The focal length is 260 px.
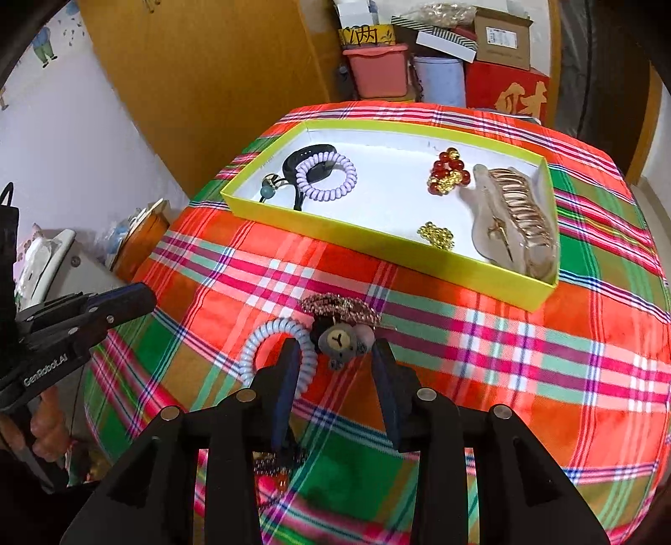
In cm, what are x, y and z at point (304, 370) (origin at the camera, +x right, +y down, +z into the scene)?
(-1.7, 5.1, 14.2)

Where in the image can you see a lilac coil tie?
(326,176)

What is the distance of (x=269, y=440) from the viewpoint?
65 millimetres

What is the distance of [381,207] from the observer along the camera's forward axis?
0.20 metres

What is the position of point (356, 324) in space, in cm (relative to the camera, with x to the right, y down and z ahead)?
(1.3, 2.4, 14.5)

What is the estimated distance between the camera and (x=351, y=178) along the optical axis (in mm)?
219

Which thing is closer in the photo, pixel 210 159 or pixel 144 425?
pixel 144 425

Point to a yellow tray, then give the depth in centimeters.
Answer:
(378,247), 16.7 centimeters

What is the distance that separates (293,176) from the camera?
0.23 m

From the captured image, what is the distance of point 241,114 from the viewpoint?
0.67 m

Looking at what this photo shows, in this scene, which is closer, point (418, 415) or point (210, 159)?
point (418, 415)

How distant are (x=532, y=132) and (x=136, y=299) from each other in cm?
47.2

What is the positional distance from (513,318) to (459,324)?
0.04 m

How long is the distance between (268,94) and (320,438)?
83.2cm

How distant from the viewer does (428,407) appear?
7.1cm

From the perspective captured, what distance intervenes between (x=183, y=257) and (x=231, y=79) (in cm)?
68.3

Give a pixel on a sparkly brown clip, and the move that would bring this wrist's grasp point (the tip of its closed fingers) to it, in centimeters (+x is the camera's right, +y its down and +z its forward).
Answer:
(342, 307), offset (0.4, -2.1, 2.4)

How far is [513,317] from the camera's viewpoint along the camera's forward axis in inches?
5.27

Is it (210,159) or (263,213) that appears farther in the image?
(210,159)

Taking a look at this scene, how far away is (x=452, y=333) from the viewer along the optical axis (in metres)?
0.14

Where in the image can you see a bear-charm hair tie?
(342, 342)

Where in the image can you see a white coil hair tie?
[275, 342]
